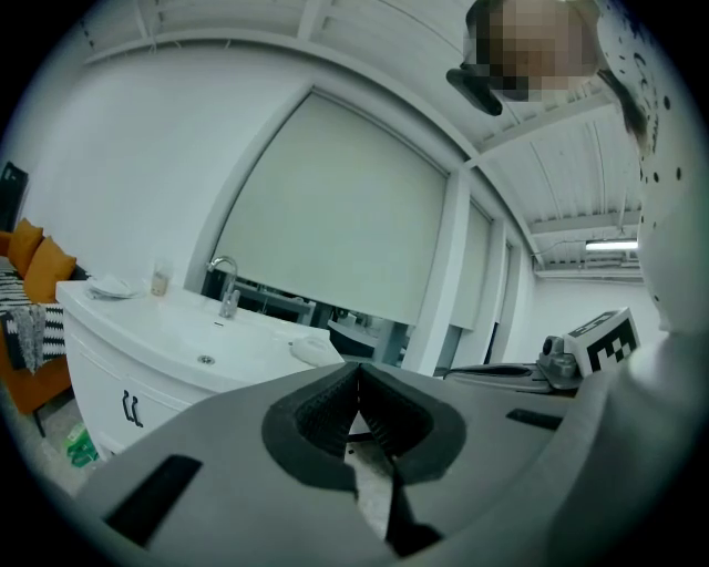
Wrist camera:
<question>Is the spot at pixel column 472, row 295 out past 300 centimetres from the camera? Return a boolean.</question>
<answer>False</answer>
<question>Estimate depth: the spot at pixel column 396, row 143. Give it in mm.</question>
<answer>Roughly 1104 millimetres from the viewpoint.</answer>
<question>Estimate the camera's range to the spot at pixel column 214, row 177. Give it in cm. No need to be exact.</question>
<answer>The depth is 55 centimetres.</answer>
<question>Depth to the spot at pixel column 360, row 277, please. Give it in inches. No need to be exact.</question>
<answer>Estimated at 42 inches.</answer>
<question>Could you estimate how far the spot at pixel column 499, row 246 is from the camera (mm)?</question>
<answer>The spot at pixel column 499, row 246 sits about 1625 millimetres away.</answer>
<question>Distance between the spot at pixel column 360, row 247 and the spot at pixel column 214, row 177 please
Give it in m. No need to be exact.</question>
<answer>~0.88 metres</answer>
